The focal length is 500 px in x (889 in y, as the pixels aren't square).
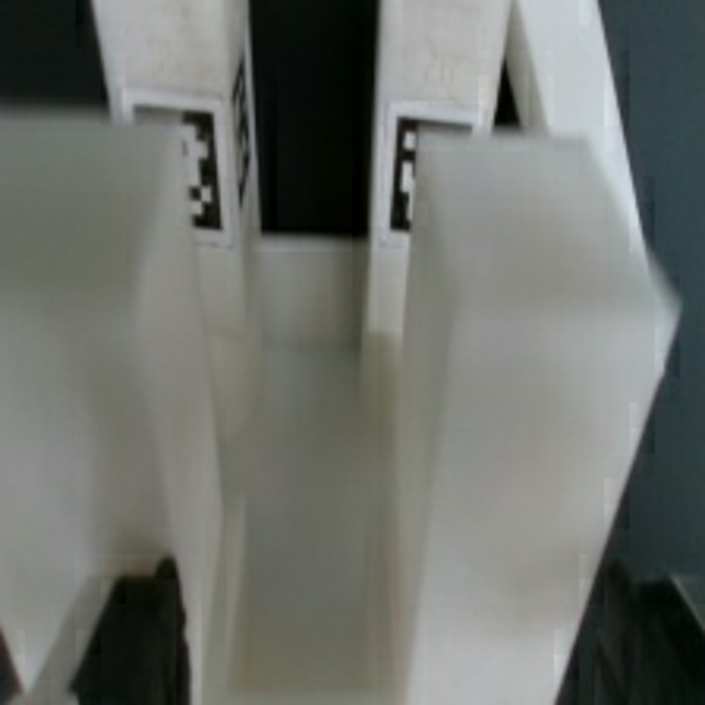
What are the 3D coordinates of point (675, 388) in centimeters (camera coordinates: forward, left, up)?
(20.6, -13.1, -1.0)

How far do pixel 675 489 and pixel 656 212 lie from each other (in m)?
0.074

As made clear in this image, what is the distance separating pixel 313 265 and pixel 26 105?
3.98 inches

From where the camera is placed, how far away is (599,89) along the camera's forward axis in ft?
0.486

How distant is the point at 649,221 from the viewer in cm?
18.9

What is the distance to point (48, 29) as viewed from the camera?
0.162 meters

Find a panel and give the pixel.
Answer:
[316,376]

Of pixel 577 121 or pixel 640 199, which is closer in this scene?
pixel 577 121

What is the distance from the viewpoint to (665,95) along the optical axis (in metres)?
0.179

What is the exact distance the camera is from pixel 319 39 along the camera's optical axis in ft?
0.549

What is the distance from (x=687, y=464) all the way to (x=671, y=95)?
3.60 inches

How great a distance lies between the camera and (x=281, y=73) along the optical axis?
16.9 centimetres

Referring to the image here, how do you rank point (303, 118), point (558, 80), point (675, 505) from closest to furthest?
point (558, 80)
point (303, 118)
point (675, 505)

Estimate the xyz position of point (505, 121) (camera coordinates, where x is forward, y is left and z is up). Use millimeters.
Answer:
(178, -53, 45)

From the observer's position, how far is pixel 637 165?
184 mm

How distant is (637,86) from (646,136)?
1.2 centimetres

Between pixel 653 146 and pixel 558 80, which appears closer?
pixel 558 80

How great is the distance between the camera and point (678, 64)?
0.580ft
